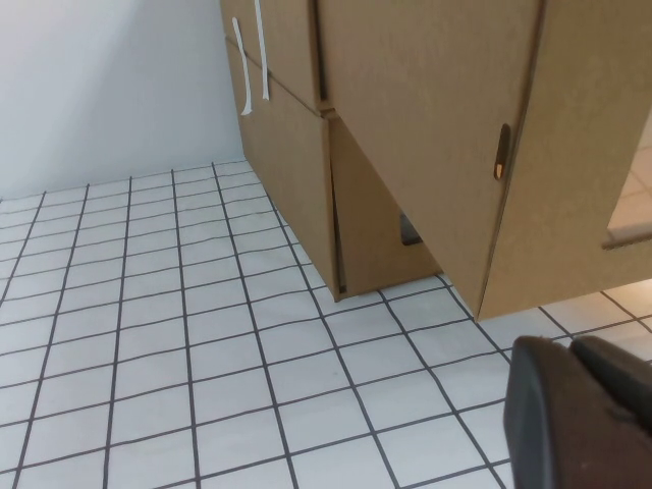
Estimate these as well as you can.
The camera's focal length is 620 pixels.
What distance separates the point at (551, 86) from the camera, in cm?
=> 16.3 cm
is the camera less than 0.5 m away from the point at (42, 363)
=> Yes
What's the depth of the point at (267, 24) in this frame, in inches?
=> 14.9 in
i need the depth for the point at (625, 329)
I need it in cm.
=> 32.9 cm
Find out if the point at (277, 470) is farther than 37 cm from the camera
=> No
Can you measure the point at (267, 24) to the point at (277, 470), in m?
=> 0.257 m
